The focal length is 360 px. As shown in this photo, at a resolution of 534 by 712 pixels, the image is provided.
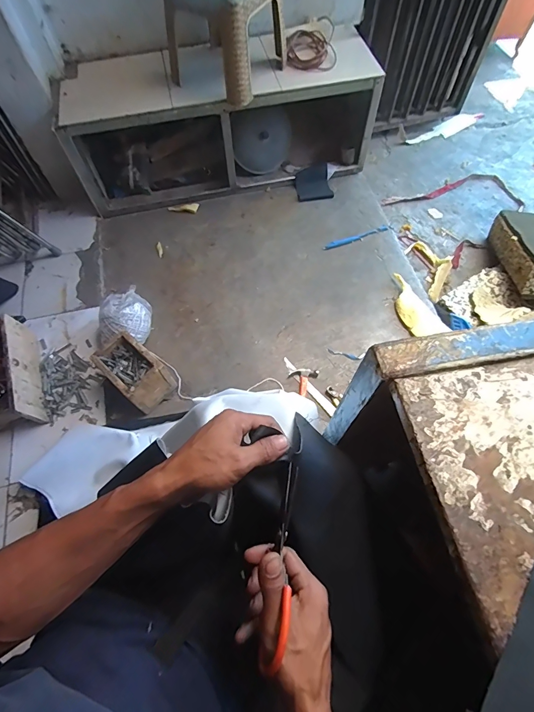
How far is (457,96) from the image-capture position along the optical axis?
187.9 cm

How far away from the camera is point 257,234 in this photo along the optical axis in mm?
1487

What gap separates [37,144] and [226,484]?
1511mm

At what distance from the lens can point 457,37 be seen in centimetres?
163.6

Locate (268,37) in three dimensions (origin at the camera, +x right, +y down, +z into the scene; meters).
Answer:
(0.005, -1.253, 1.432)

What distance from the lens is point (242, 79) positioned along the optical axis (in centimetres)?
119.9

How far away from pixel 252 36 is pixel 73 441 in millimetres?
1618

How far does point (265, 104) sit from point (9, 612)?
61.03 inches

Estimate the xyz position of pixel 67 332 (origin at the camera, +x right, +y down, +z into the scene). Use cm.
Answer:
(-68.3, -8.0, 124.7)

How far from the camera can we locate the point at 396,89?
5.813 feet

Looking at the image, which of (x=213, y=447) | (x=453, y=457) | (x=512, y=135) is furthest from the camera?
(x=512, y=135)

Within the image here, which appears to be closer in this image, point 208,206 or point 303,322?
point 303,322

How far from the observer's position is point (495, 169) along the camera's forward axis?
1863mm

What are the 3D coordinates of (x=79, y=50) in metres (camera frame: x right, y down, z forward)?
(-0.686, -1.116, 1.330)

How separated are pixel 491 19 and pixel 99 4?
5.408 ft

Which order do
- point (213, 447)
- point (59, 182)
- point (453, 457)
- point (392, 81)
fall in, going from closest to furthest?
point (213, 447) → point (453, 457) → point (59, 182) → point (392, 81)

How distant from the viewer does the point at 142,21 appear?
134.7cm

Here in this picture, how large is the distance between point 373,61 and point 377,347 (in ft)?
4.55

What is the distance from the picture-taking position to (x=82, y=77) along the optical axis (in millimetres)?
1361

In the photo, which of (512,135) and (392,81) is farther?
(512,135)

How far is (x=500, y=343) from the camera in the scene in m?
0.47

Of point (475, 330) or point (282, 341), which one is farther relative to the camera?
point (282, 341)

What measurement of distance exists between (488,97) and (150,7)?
1886mm
